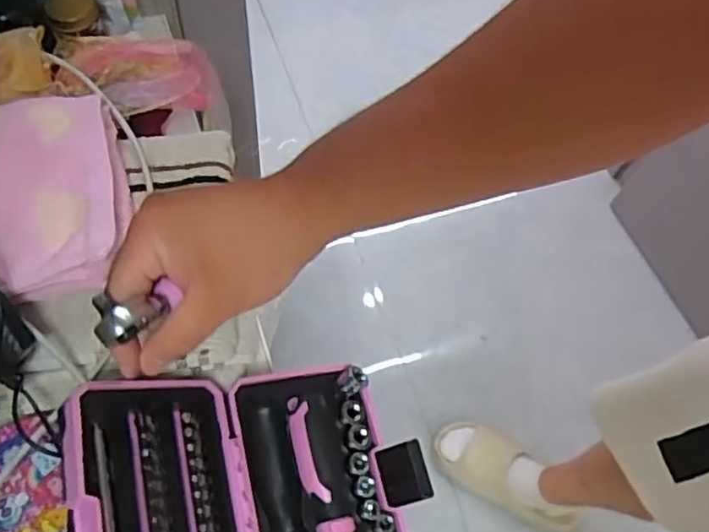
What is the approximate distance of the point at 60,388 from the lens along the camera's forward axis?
37.4 cm

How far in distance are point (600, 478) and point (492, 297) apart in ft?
1.538

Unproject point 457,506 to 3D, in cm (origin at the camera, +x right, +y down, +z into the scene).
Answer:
(17.5, 40.9, 111.2)

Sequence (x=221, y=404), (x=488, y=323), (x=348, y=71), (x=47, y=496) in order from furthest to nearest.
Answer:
(x=348, y=71), (x=488, y=323), (x=221, y=404), (x=47, y=496)

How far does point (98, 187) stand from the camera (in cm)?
37.5

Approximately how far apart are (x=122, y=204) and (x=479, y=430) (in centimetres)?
89.6

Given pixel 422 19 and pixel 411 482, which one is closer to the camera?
pixel 411 482

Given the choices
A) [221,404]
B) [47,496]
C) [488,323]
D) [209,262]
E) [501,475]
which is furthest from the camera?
[488,323]

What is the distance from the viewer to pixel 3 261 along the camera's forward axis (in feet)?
1.200

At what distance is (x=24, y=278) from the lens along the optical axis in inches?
14.38

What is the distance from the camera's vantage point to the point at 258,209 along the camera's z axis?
1.014ft

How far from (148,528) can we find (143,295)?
0.118 metres

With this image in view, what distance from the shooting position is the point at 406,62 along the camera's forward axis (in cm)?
153.5

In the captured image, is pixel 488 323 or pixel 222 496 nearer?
pixel 222 496

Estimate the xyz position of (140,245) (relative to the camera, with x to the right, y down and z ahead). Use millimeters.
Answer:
(-100, -10, 300)

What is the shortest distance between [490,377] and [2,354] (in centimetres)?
98.6

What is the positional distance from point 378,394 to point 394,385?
3.5cm

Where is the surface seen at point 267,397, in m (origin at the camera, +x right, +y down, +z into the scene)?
(-0.055, 0.083, 0.411)

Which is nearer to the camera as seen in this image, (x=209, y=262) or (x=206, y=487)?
(x=209, y=262)

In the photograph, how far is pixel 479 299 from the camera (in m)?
1.307

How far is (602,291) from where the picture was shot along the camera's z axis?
1285mm

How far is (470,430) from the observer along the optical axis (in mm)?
1142

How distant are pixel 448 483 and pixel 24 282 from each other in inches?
35.27
